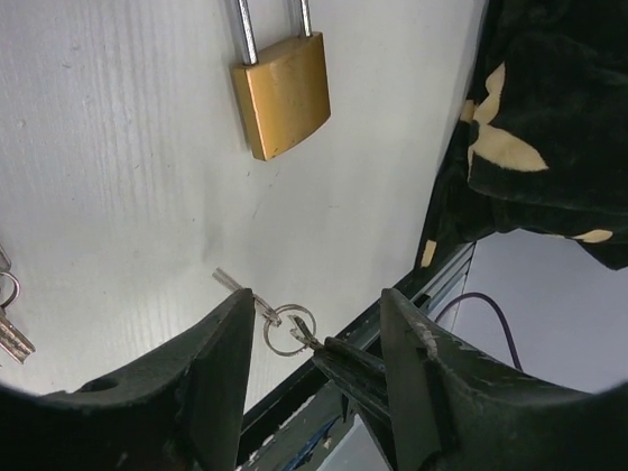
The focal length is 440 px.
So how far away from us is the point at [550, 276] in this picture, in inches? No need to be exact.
About 27 in.
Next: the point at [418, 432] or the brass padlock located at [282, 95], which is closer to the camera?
It looks like the point at [418, 432] is nearer.
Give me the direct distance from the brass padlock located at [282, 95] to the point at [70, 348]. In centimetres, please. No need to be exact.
Somewhere around 14 cm.
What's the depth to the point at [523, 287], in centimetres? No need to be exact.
The depth is 71 cm.
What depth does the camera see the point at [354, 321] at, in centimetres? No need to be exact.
About 41 cm.
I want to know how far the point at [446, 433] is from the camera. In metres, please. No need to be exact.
0.07 m.
